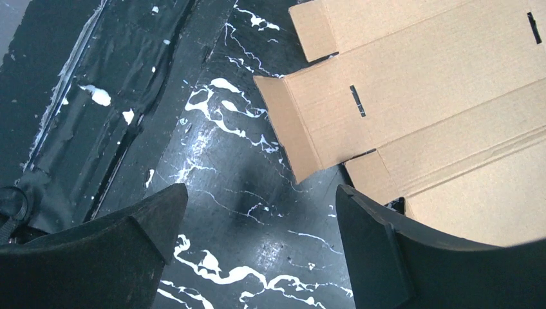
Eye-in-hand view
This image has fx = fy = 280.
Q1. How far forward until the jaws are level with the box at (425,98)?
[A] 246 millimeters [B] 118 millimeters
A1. B

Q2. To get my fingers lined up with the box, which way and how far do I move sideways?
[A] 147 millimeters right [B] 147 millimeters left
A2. A

